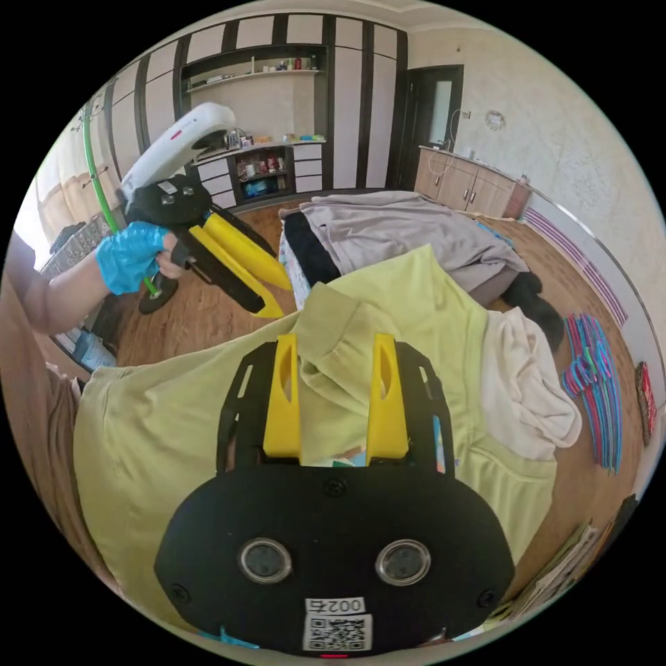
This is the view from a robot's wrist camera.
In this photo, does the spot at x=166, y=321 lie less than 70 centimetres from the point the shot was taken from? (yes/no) No
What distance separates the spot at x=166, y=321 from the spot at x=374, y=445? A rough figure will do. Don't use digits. One hundred seventy-six centimetres
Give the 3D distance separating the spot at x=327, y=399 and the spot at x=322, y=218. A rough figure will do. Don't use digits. Fifty-five centimetres
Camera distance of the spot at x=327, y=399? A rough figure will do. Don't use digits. Twenty-four centimetres
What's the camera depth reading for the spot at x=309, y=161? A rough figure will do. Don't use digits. Two hundred nineteen centimetres
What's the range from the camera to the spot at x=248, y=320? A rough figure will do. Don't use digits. One hundred nineteen centimetres
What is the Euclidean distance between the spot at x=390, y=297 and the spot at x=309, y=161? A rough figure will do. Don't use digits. Three hundred nineteen centimetres
